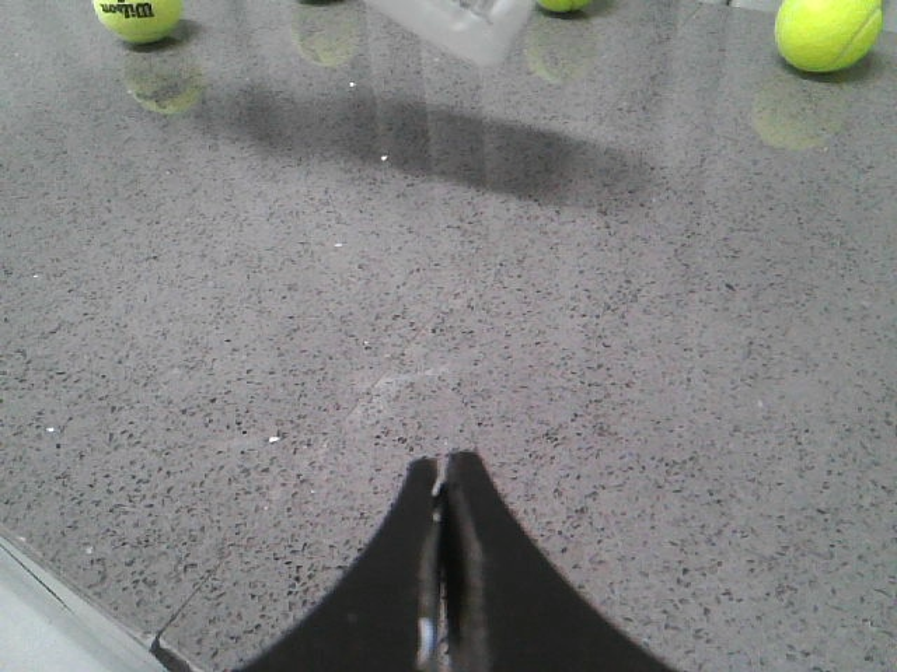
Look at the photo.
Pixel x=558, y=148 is 0.0 cm above the work surface.
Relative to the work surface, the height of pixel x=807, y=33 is 3.3 cm.
